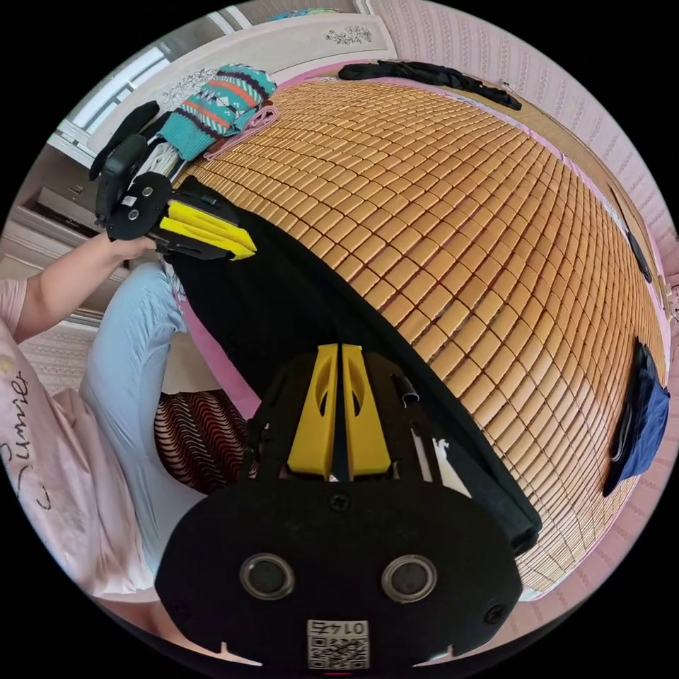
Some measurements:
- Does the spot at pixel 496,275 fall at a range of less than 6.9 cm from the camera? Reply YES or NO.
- NO
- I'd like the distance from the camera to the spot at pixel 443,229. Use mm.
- That's 176 mm.
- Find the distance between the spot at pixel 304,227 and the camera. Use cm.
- I'd say 20.6 cm.
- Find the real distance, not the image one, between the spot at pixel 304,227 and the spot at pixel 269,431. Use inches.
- That's roughly 8.6 in.
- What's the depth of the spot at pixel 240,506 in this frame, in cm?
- 4.0 cm or so.
